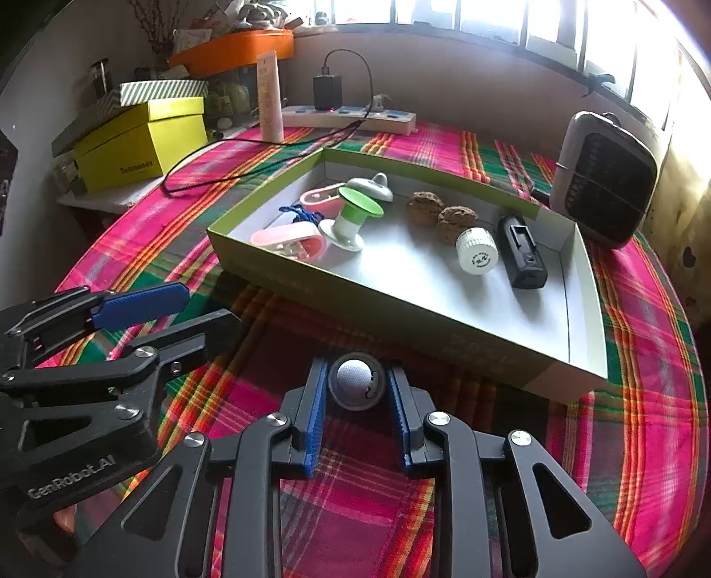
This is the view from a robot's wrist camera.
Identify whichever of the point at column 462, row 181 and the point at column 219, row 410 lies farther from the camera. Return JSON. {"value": "point at column 462, row 181"}
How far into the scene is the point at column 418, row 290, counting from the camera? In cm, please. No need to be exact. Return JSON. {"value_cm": 17}
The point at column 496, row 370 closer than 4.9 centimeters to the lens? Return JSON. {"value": false}
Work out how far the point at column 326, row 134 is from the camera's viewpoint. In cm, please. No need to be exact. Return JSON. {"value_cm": 36}
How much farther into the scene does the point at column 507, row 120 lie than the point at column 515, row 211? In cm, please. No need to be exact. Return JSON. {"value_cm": 22}
